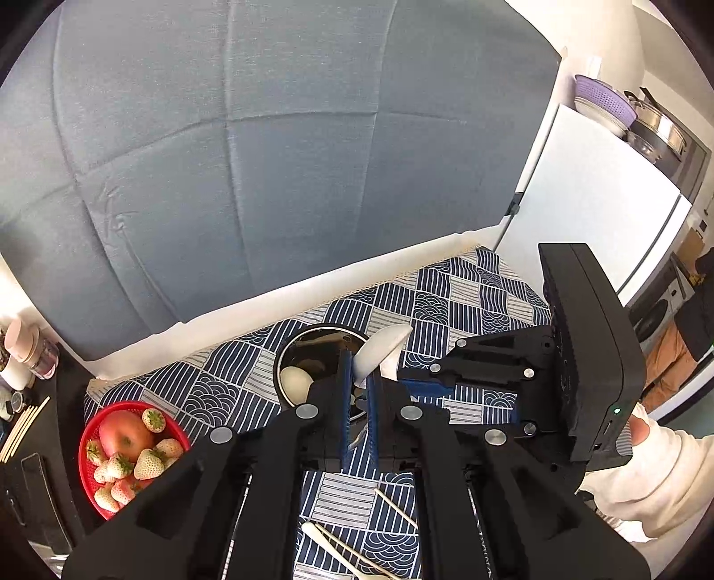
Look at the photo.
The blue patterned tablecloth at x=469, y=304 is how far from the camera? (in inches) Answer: 21.4 inches.
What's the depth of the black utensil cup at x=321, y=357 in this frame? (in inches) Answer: 11.5 inches.
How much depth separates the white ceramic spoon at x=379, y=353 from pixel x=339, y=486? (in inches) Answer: 6.5 inches.
